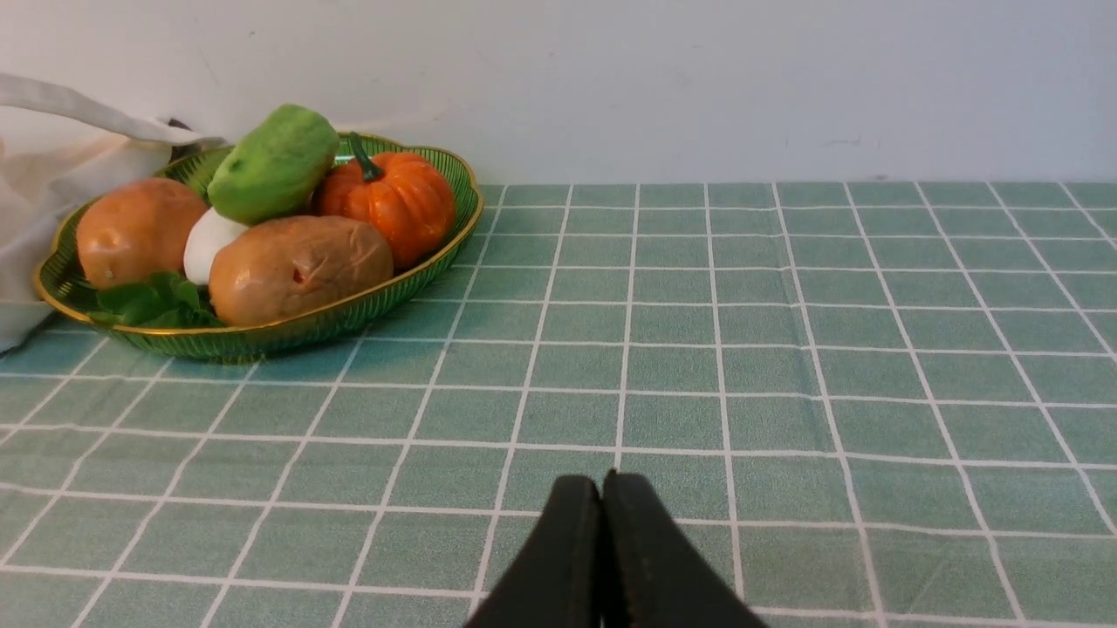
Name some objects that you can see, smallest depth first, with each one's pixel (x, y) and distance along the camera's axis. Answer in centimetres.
brown potato: [278, 269]; 38.2 cm
green leaf: [172, 318]; 40.7 cm
green leaf: [138, 311]; 41.1 cm
green vegetable: [272, 172]; 41.7 cm
green leaf: [117, 299]; 42.2 cm
green vegetable: [167, 300]; 42.2 cm
green leaf: [187, 293]; 42.2 cm
white egg: [213, 232]; 43.3 cm
green leaf: [163, 283]; 43.4 cm
brown potato: [140, 228]; 43.8 cm
green basket: [59, 280]; 43.8 cm
orange pumpkin: [401, 194]; 45.7 cm
white cloth: [38, 190]; 49.3 cm

